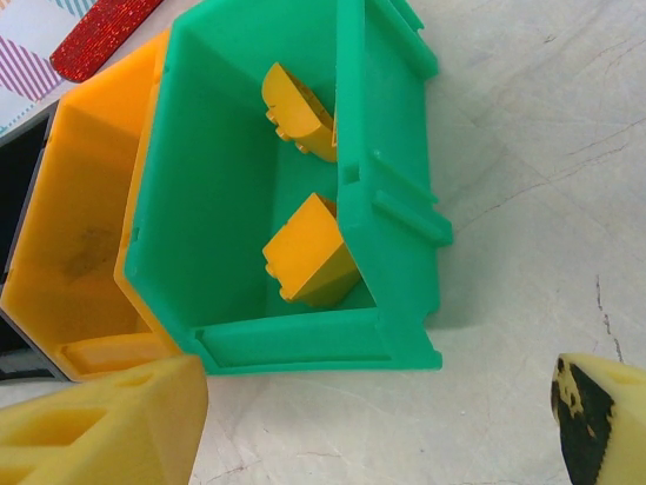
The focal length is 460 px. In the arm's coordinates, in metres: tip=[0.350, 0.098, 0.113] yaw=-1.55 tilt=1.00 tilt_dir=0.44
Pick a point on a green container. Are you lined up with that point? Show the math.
Green container: pixel (320, 11)
Spot straight below the gripper: (523, 390)
Error right in the image ≈ -0.060 m
Error up in the image ≈ 0.173 m
Image right, in the arm's axes = (cos(yaw), sin(yaw)) = (cos(-1.55), sin(-1.55)) = (0.021, -1.000)
Image up, in the arm's axes = (-sin(yaw), cos(yaw)) = (1.000, 0.021)
Move = error right * image right + error up * image up = -0.060 * (0.021, -1.000) + 0.173 * (1.000, 0.021) = (0.172, 0.064) m
New position = tip + move = (0.350, 0.098) + (0.172, 0.064) = (0.522, 0.162) m
Distance to move = sqrt(0.172^2 + 0.064^2) = 0.184 m
Lined up (within 0.02 m)? 0.184 >= 0.02, so no
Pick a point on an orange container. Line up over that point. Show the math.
Orange container: pixel (64, 297)
Spot straight below the gripper: (523, 390)
Error right in the image ≈ -0.251 m
Error up in the image ≈ 0.054 m
Image right, in the arm's axes = (cos(yaw), sin(yaw)) = (cos(-1.55), sin(-1.55)) = (0.021, -1.000)
Image up, in the arm's axes = (-sin(yaw), cos(yaw)) = (1.000, 0.021)
Move = error right * image right + error up * image up = -0.251 * (0.021, -1.000) + 0.054 * (1.000, 0.021) = (0.049, 0.252) m
New position = tip + move = (0.350, 0.098) + (0.049, 0.252) = (0.399, 0.350) m
Distance to move = sqrt(0.049^2 + 0.252^2) = 0.257 m
Lined up before moving (within 0.02 m)? 0.257 >= 0.02, so no
